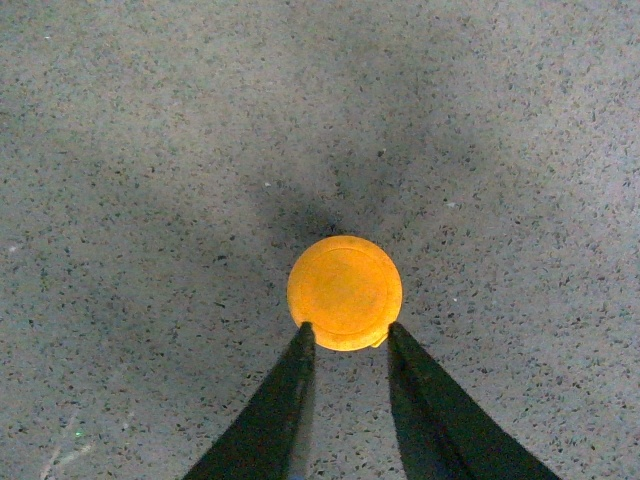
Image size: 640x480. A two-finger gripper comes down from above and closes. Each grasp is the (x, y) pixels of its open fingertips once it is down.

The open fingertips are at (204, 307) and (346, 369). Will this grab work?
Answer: No

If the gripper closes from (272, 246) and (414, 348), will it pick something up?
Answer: Yes

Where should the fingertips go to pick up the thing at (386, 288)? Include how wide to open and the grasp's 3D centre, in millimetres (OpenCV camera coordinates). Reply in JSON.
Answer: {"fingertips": [[271, 268], [416, 323]], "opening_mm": 59, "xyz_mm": [8, 20, 152]}

